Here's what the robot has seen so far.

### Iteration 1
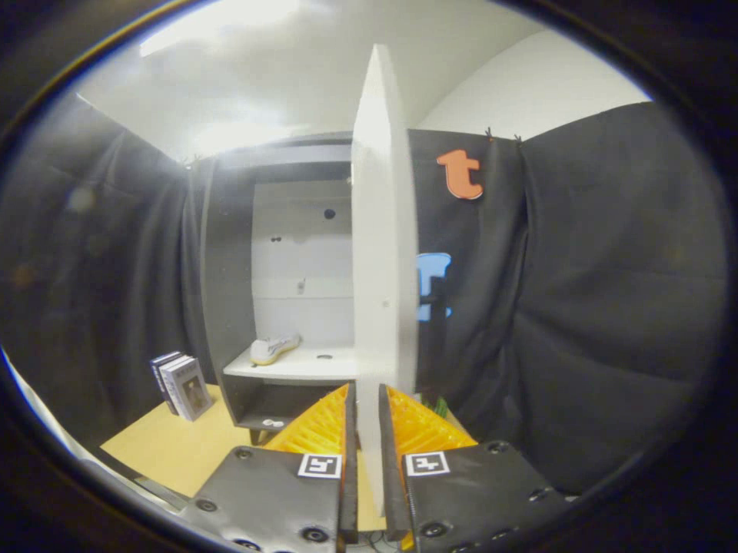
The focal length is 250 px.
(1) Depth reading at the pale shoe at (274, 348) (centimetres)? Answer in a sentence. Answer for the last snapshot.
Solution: Along the camera's viewing axis, the pale shoe at (274, 348) is 59.5 centimeters out.
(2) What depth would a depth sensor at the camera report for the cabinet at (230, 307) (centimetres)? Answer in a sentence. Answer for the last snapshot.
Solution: Looking through the camera, the cabinet at (230, 307) is about 58.7 centimeters away.

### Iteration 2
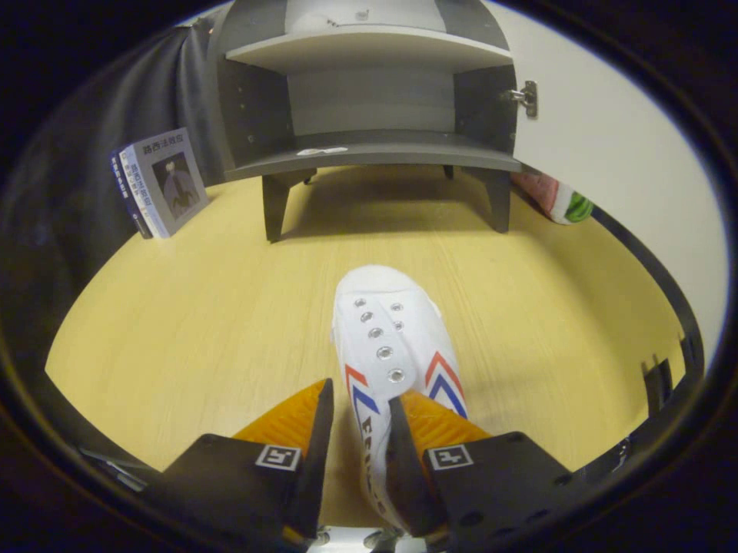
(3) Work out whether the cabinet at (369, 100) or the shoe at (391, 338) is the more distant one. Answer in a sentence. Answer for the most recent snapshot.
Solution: When the cabinet at (369, 100) and the shoe at (391, 338) are compared by camera distance, the farther is the cabinet.
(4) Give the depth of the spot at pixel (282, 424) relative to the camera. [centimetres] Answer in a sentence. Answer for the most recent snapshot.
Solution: From the lens, the spot at pixel (282, 424) is about 8.7 centimeters away.
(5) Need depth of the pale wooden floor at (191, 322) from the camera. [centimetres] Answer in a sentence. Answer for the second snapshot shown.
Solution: From the lens, the pale wooden floor at (191, 322) is about 22.1 centimeters away.
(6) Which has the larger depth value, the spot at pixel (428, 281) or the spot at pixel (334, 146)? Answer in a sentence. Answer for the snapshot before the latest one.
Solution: Between the spot at pixel (428, 281) and the spot at pixel (334, 146), the object deeper in the scene is the spot at pixel (428, 281).
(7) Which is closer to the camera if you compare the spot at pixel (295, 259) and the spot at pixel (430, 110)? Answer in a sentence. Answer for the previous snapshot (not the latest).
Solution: Of the spot at pixel (295, 259) and the spot at pixel (430, 110), the shallower in depth is the spot at pixel (295, 259).
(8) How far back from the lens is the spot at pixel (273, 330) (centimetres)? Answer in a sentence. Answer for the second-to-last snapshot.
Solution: The estimated depth of the spot at pixel (273, 330) from the camera is 77.6 centimeters.
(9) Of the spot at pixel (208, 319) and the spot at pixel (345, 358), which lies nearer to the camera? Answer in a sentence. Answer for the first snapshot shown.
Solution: Between the spot at pixel (208, 319) and the spot at pixel (345, 358), the lens is nearest to the spot at pixel (208, 319).
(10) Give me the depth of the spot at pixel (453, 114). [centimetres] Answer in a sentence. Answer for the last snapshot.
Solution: The spot at pixel (453, 114) lies at roughly 42.6 centimeters from the camera.
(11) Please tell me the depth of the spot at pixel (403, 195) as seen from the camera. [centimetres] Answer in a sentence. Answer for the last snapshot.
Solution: The spot at pixel (403, 195) has a depth from the camera of 44.1 centimeters.
